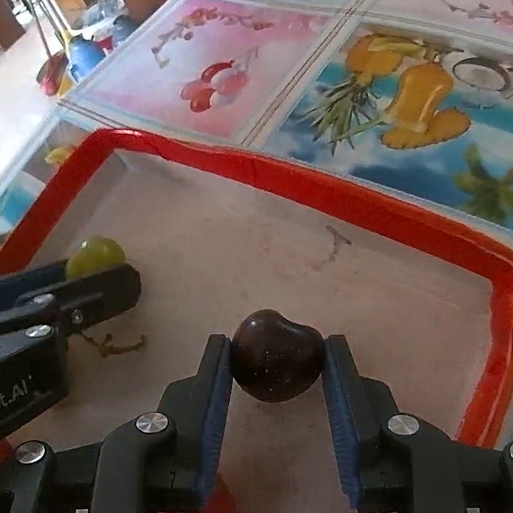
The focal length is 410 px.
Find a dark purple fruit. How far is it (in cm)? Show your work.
Pixel: (276, 356)
Opposite edges: (232, 340), (316, 378)
Apparent size = sqrt((316 - 232)**2 + (378 - 340)**2) = 92 px
True size ~ 2.7 cm
Depth = focal length * true size / apparent size = 410 * 2.7 / 92 = 12.0 cm
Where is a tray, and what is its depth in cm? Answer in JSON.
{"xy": [225, 233], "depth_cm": 16.8}
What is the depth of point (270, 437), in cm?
12.3
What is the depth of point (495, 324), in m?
0.112
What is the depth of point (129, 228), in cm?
18.2
